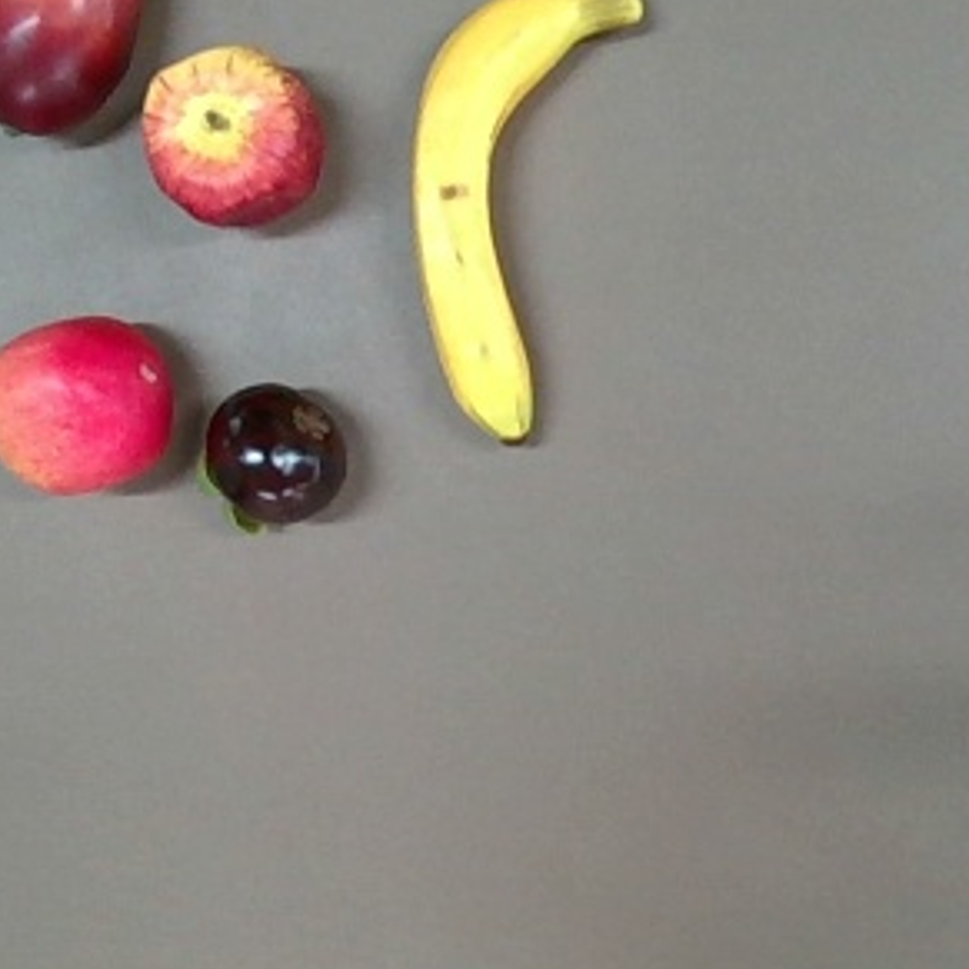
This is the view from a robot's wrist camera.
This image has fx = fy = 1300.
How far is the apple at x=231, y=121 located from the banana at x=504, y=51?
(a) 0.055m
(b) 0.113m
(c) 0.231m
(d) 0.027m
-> (b)
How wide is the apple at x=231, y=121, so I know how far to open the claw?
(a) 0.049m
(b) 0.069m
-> (b)
